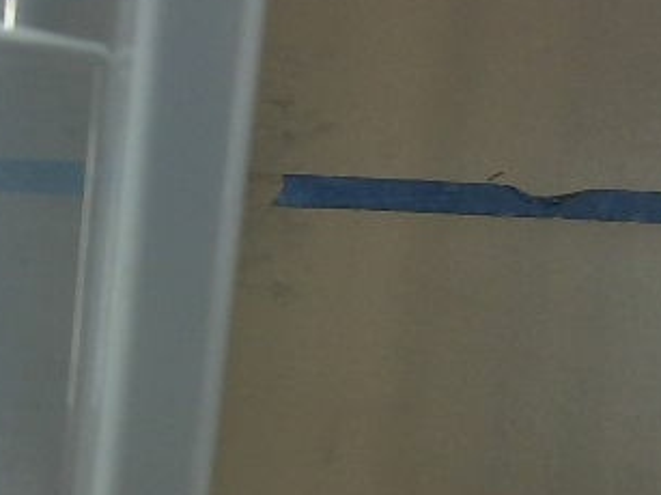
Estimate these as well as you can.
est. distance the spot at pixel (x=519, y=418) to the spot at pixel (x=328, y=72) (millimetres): 131
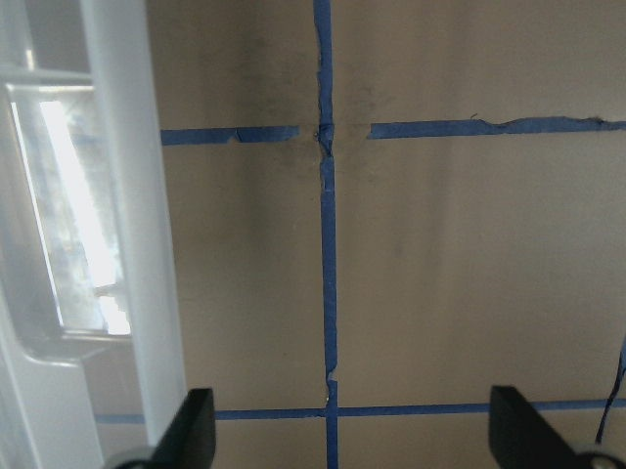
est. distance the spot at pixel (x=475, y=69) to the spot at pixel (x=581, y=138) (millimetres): 87
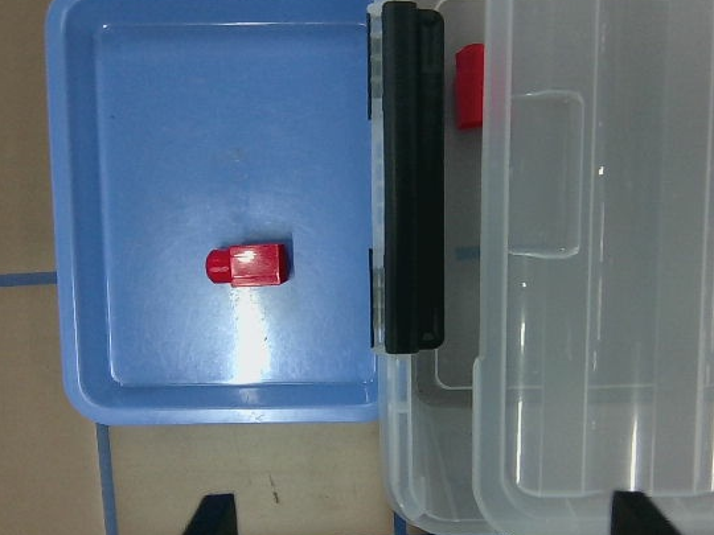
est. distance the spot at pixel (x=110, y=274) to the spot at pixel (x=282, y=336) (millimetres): 146
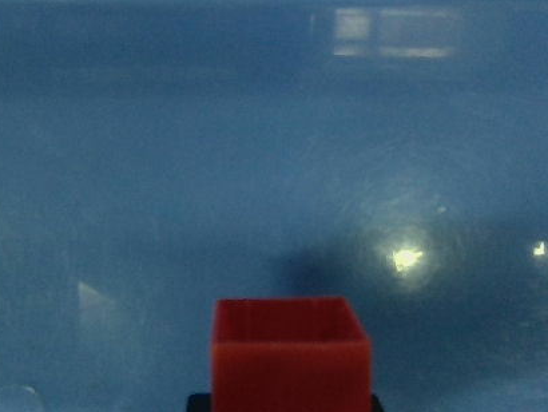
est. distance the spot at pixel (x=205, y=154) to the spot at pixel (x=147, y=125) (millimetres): 17
